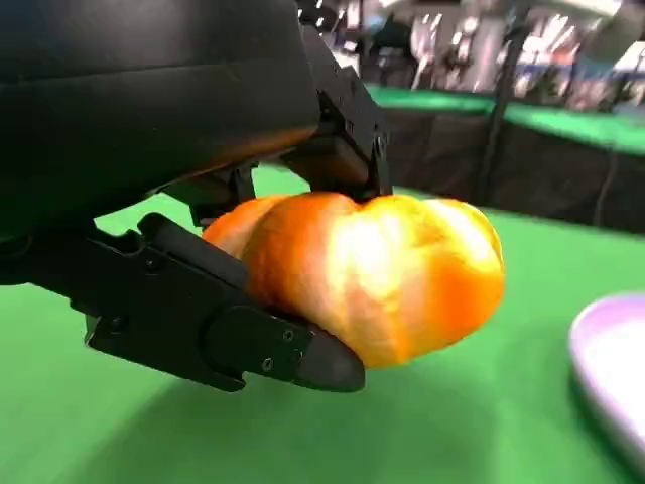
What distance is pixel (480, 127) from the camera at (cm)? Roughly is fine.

Close to 81 centimeters.

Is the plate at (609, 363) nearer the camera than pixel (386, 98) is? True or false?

true

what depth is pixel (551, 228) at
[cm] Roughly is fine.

Roughly 44 centimeters from the viewpoint.

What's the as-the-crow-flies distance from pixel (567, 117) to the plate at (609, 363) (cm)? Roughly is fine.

It comes to 80 centimeters.

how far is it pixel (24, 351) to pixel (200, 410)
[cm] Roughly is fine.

They're about 10 centimeters apart.

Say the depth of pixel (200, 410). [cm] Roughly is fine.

Pixel (200, 410) sits about 17 centimeters away.

